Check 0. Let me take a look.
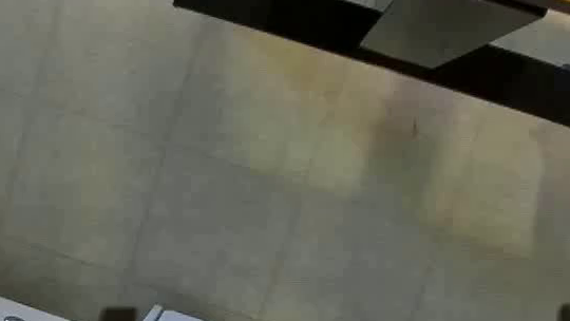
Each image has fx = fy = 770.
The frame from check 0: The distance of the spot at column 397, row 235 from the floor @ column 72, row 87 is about 0.56 m.
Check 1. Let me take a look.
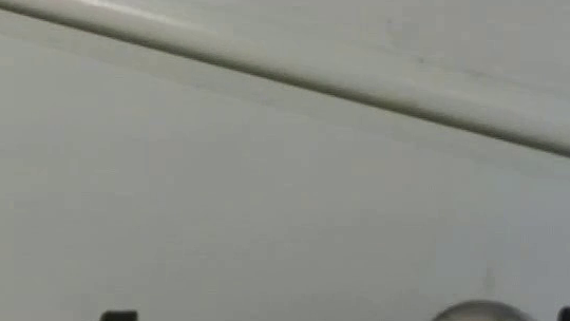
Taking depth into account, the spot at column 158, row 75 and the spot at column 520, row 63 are 0.10 m apart.
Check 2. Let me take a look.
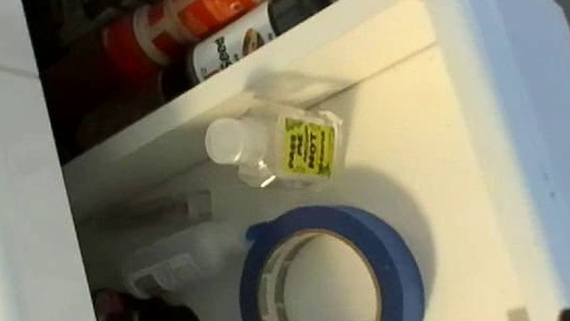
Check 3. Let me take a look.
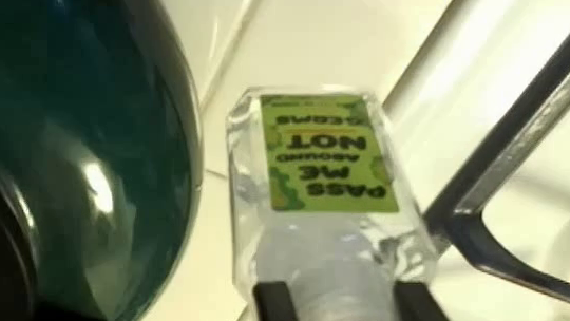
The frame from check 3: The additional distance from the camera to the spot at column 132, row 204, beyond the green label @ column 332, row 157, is 0.04 m.
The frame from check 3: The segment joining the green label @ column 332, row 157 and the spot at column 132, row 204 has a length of 0.07 m.
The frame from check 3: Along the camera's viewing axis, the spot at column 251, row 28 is 0.28 m out.
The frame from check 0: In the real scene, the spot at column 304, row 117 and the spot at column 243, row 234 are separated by 0.20 m, point to point.
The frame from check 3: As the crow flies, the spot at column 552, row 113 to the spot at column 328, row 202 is 0.16 m.
